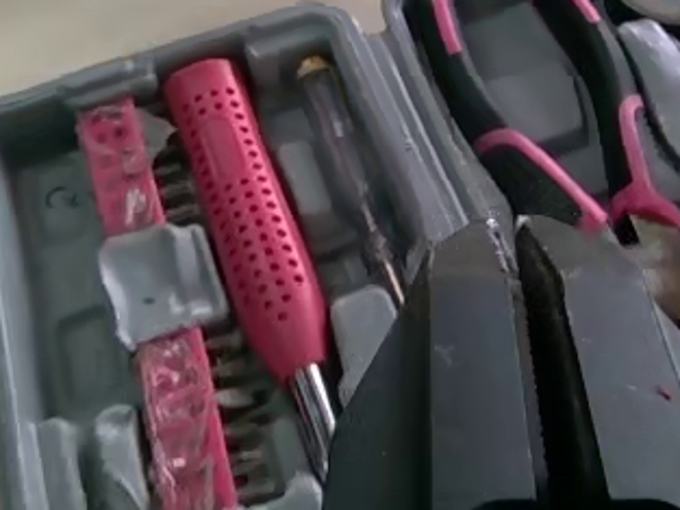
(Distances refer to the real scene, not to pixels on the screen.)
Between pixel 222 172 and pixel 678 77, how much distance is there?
0.133 metres

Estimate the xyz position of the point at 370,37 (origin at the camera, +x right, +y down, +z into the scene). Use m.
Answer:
(0.010, -0.065, 0.253)

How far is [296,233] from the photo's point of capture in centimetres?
23.2

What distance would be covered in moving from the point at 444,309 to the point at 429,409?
0.036 ft

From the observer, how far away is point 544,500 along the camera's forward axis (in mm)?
59

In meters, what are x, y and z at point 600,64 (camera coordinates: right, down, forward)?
(0.077, -0.056, 0.242)

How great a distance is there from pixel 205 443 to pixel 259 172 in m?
0.074

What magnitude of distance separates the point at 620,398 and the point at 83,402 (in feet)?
0.592

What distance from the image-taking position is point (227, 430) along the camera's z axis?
208 mm

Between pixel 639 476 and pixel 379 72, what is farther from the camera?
pixel 379 72

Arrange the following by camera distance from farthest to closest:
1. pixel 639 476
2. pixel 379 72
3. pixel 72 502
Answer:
pixel 379 72 → pixel 72 502 → pixel 639 476

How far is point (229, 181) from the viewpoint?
9.28 inches

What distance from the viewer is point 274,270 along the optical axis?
0.730 feet

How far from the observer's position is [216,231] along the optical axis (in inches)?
9.13

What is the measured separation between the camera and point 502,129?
231mm

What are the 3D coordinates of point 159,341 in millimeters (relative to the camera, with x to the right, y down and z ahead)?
(-43, 21, 217)

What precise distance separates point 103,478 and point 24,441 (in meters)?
0.020

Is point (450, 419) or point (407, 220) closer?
point (450, 419)

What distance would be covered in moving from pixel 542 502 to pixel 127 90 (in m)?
0.219

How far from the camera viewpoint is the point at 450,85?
0.793 feet

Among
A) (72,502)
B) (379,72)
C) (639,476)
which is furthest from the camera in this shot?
(379,72)

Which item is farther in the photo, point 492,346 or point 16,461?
point 16,461

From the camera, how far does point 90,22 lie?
11.54 inches
